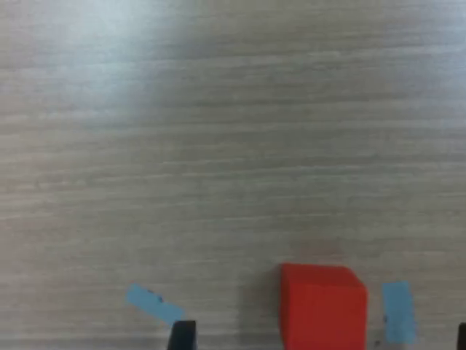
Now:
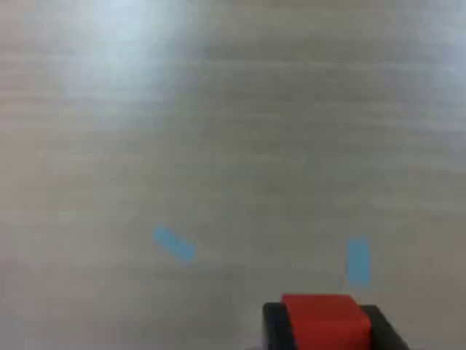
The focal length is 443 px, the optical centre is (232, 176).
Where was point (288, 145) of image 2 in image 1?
[292, 167]
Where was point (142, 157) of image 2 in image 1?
[104, 197]
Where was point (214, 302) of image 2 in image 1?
out of view
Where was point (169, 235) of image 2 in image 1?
[147, 295]
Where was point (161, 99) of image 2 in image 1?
[122, 120]
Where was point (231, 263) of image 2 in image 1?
[231, 326]
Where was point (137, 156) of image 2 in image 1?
[98, 196]
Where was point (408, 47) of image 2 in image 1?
[440, 28]
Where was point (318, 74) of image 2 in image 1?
[324, 71]
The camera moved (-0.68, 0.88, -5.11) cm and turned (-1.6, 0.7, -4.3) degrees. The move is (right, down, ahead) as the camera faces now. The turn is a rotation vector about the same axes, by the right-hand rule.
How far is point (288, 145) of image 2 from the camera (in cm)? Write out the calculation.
Match in image 1: (292, 167)
Lens distortion: small
Without the rotation = (292, 167) rotated by (1.6, -0.7, 4.3) degrees = (288, 159)
Shift in y = 159 − 145 = 14 px
Pixels from centre = 159 − 176 = -17 px
Depth = (focal length × move down − pixels from centre × move ahead) / shift = (443 × 0.88 − (-17) × (-5.11)) / 14 = (389.84 − 86.87) / 14 = 302.97 / 14 = 21.6 cm
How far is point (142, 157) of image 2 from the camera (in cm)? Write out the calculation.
Match in image 1: (104, 197)
Lens distortion: small
Without the rotation = (104, 197) rotated by (1.6, -0.7, 4.3) degrees = (97, 175)
Shift in x = 97 − 142 = -45 px
Pixels from centre = 97 − 232 = -135 px
Depth = (focal length × move right − pixels from centre × move ahead) / shift = (443 × (-0.68) − (-135) × (-5.11)) / (-45) = (-301.24 − 689.85) / (-45) = -991.09 / (-45) = 22.0 cm
